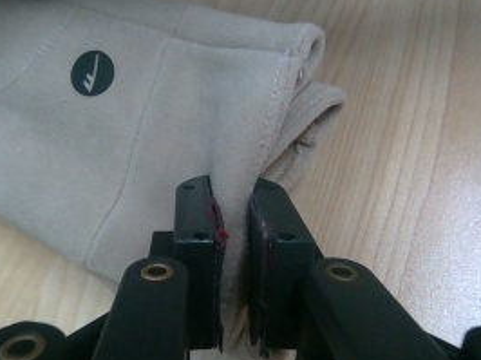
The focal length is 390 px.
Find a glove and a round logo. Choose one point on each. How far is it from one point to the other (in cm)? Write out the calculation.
Glove: at (123, 93), depth ≈ 13.7 cm
Round logo: at (93, 75), depth ≈ 14.3 cm
Gap across the image ≈ 1.5 cm
Depth gap = 14.3 − 13.7 = 0.6 cm
Straight-line distance = √(gap across the image² + depth gap²) = √(1.5² + 0.6²) = 1.6 cm
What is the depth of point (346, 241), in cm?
12.6
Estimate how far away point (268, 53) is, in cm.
10.3
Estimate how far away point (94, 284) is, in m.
0.14
